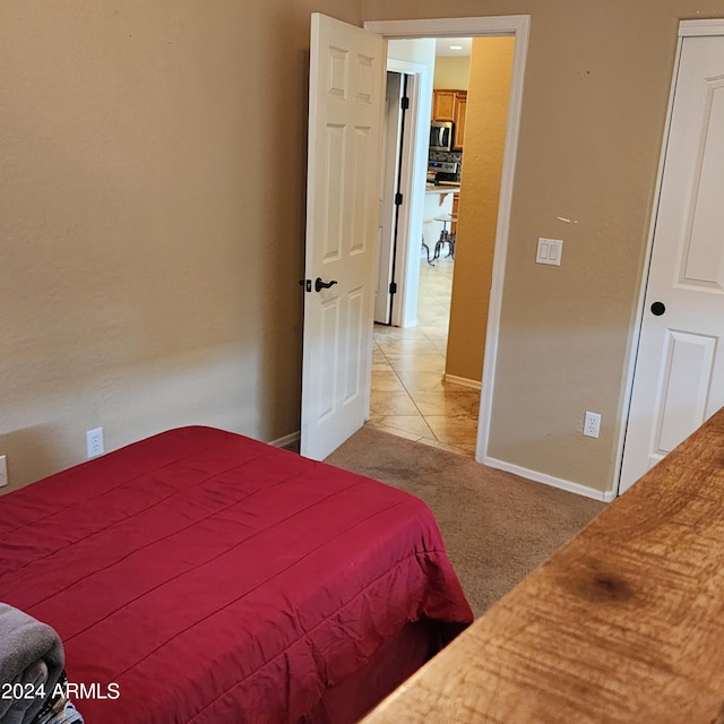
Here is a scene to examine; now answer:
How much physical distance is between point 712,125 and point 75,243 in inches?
98.5

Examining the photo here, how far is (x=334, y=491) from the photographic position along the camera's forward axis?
2.05 metres

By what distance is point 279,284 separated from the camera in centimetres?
366

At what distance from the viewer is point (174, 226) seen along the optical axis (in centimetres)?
305

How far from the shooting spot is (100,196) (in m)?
2.73

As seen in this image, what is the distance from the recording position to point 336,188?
11.5ft

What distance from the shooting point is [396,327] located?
6523 mm

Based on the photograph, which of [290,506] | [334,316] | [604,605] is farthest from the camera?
[334,316]

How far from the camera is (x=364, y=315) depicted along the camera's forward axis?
4.02m

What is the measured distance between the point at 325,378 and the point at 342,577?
6.60 feet

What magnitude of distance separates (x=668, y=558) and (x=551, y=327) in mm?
2820

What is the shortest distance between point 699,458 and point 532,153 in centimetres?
261

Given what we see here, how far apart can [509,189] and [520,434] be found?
1179mm

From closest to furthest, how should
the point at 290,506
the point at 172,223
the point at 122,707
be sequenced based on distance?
the point at 122,707 < the point at 290,506 < the point at 172,223

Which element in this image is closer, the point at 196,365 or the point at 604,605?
the point at 604,605

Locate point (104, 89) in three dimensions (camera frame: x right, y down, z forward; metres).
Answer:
(-0.92, -0.97, 2.67)

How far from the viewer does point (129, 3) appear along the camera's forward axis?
8.80 ft

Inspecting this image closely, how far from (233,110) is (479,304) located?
7.49 ft

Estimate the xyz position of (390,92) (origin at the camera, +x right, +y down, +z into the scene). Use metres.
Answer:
(0.23, -2.13, 5.93)

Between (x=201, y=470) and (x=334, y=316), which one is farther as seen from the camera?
(x=334, y=316)

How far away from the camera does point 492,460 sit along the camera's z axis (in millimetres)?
3799

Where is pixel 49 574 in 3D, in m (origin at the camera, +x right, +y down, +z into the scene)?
(-0.67, 0.45, 1.60)
